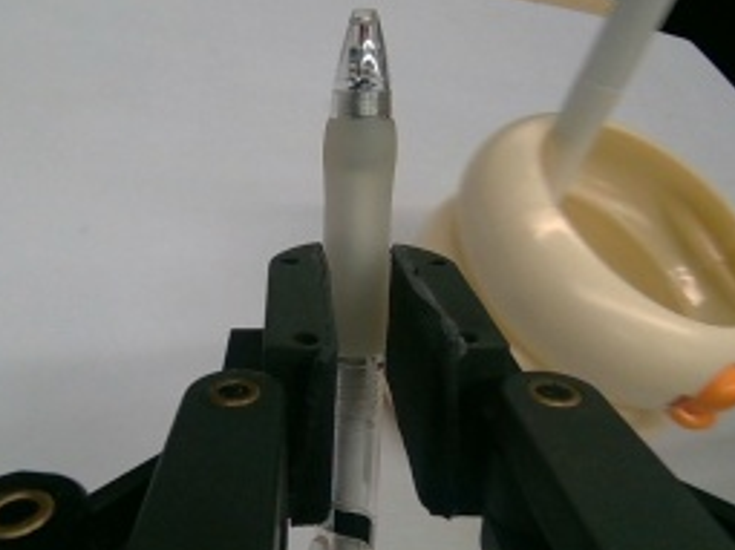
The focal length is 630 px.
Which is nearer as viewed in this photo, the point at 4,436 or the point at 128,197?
the point at 4,436

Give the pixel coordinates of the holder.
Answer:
[629,286]

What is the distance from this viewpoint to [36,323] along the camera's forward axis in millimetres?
193

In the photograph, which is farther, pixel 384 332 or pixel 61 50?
pixel 61 50

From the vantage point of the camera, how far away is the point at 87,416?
7.20 inches

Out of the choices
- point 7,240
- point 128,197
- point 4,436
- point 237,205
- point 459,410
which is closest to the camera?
point 459,410

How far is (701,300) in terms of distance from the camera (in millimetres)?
215

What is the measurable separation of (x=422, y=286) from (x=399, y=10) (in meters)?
0.38

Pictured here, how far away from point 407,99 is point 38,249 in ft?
0.73

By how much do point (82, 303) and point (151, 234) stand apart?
4.1cm

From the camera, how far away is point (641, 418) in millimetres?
179

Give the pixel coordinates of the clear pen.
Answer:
(358,208)

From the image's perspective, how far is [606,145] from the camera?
217mm

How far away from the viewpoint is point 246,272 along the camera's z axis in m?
0.24

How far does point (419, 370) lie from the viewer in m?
0.08

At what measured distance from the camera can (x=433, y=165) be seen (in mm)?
331

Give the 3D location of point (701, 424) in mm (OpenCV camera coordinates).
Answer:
(89, 40, 173)

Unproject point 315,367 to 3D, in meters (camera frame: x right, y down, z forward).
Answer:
(-0.006, 0.011, 0.072)

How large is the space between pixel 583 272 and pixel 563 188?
43mm
